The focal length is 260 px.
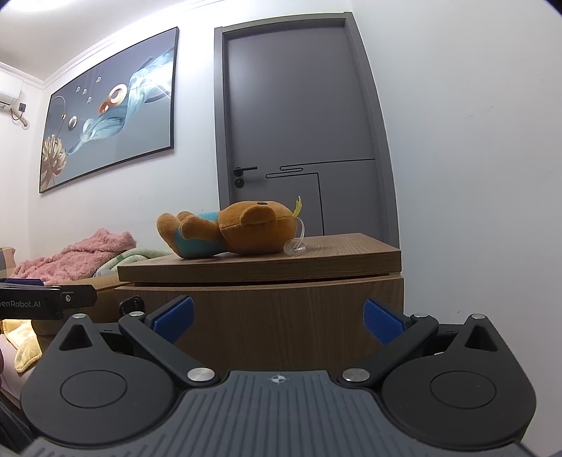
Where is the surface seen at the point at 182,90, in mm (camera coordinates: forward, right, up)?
(1354, -587, 886)

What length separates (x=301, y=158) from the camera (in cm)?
135.9

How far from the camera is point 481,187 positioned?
0.51m

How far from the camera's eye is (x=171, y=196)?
4.585ft

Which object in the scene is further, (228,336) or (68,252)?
(68,252)

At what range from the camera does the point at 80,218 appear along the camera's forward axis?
4.881 feet

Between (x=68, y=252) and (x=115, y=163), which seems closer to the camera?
(x=68, y=252)

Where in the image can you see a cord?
(303,230)

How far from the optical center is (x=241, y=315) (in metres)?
0.29

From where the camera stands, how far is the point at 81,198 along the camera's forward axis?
4.841 feet

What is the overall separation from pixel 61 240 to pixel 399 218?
7.586 ft

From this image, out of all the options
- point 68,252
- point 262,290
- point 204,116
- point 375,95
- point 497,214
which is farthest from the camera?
point 204,116

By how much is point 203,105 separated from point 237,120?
0.741 feet

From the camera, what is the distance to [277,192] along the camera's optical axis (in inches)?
54.41

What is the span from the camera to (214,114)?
4.366ft

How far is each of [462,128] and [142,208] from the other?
159.1cm

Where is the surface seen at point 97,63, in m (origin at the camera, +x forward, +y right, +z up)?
(1.410, -1.486, 1.414)

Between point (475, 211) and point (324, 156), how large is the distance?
910 mm
